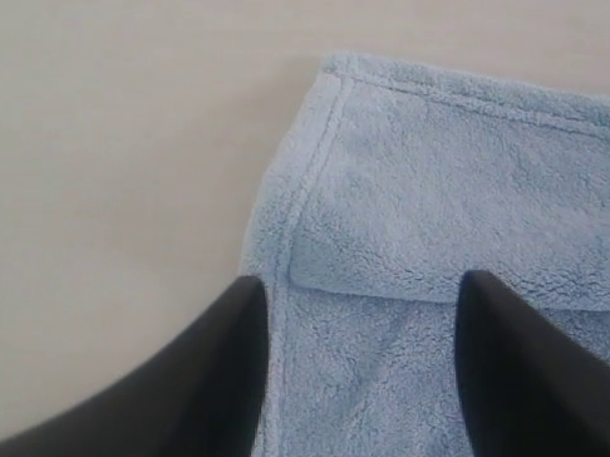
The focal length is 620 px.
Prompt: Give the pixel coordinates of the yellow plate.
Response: I don't see a yellow plate.

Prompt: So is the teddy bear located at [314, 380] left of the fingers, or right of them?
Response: I can't answer that: there isn't a teddy bear in the photo.

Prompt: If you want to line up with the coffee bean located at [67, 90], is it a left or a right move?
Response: This photo doesn't show any coffee bean.

